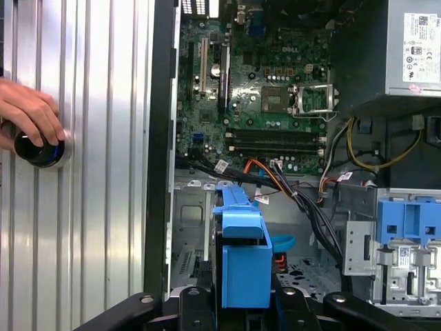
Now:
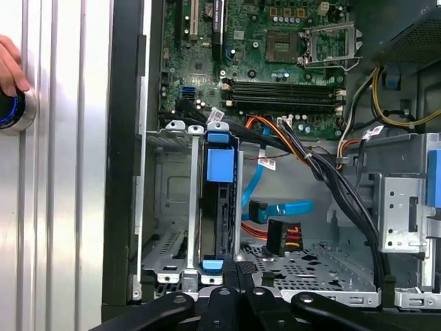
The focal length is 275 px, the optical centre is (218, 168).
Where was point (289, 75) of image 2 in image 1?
[281, 123]
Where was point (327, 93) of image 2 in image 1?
[311, 138]
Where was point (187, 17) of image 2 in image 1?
[197, 77]
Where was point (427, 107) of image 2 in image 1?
[393, 150]
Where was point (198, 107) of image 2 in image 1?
[206, 150]
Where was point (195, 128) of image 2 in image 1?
[208, 186]
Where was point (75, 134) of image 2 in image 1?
[104, 170]
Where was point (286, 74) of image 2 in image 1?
[278, 123]
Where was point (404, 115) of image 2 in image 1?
[375, 154]
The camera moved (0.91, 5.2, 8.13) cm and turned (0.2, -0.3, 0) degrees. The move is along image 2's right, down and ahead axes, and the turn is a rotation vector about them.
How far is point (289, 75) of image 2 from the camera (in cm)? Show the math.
Same point in image 1: (281, 123)
Lens distortion: small
Without the rotation = (281, 123) rotated by (-0.2, 0.3, 0) degrees = (282, 124)
Shift in y = 124 − 75 = 49 px
Pixels from centre = 124 − 168 = -44 px
Depth = (focal length × move down − pixels from centre × move ahead) ÷ shift = (275 × 5.2 − (-44) × 8.13) ÷ 49 = (1430 − (-357.72)) ÷ 49 = 1787.72 ÷ 49 = 36.5 cm
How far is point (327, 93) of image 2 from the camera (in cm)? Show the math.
Same point in image 1: (311, 138)
Lens distortion: small
Without the rotation = (311, 138) rotated by (-0.2, 0.3, 0) degrees = (313, 139)
Shift in y = 139 − 93 = 46 px
Pixels from centre = 139 − 168 = -29 px
Depth = (focal length × move down − pixels from centre × move ahead) ÷ shift = (275 × 5.2 − (-29) × 8.13) ÷ 46 = (1430 − (-235.77)) ÷ 46 = 1665.77 ÷ 46 = 36.2 cm
